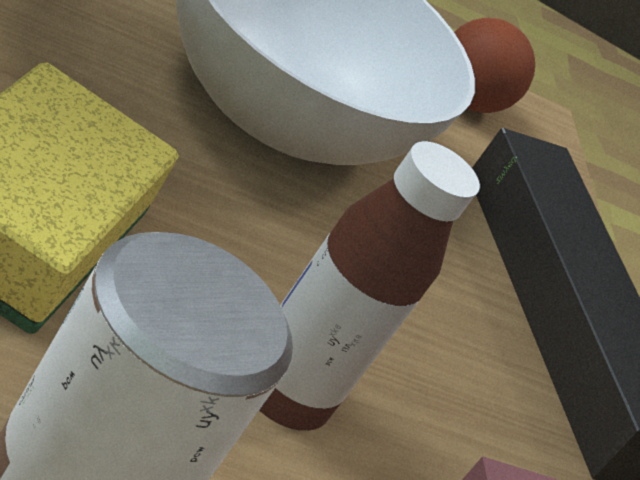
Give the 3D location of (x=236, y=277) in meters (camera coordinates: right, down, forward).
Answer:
(-0.026, 0.012, 0.470)

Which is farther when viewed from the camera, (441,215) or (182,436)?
(441,215)

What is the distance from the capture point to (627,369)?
711 millimetres

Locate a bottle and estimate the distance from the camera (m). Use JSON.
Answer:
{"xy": [367, 282], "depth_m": 0.574}

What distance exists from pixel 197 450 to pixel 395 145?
1.019 ft

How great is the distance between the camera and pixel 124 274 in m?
0.444

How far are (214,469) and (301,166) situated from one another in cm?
31.8

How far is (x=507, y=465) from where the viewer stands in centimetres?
55.6

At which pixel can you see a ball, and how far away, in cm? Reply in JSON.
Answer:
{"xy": [497, 63], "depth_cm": 86.9}

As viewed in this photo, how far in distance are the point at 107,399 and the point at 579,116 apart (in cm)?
254.9

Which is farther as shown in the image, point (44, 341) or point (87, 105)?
point (87, 105)

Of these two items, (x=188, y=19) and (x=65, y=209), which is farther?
(x=188, y=19)

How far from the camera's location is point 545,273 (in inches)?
30.09

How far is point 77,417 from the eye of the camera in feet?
1.470

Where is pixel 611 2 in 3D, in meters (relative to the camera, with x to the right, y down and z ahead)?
(0.623, -0.508, 3.204)

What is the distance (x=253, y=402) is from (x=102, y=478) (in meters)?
0.052

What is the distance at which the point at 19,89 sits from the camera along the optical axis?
63.2cm

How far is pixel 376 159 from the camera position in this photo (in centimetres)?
74.7

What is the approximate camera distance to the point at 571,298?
741mm
